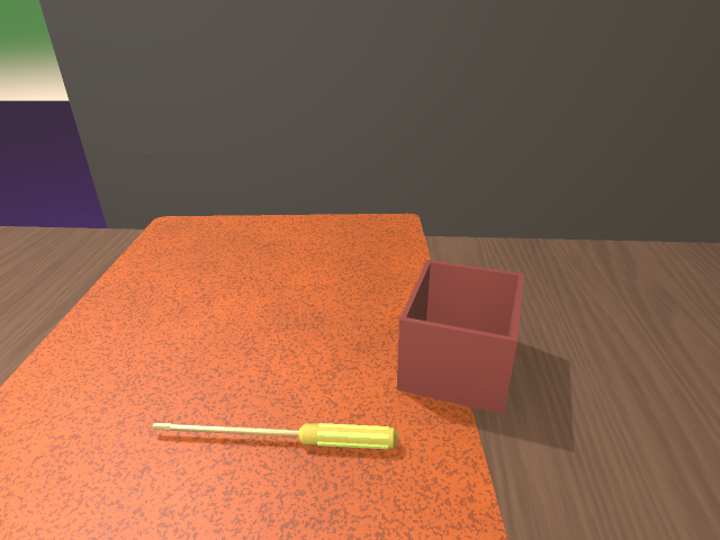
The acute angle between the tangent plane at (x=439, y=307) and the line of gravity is 0°.
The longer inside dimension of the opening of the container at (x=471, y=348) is 6.5 cm.
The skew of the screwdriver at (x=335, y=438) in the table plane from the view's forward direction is 85°.
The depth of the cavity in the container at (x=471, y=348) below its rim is 4.8 cm.
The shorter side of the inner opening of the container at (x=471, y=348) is 5.5 cm.
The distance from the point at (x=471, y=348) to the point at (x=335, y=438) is 8.4 cm.
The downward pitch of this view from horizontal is 30°.
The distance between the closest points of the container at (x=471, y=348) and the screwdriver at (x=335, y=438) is 3.5 cm.
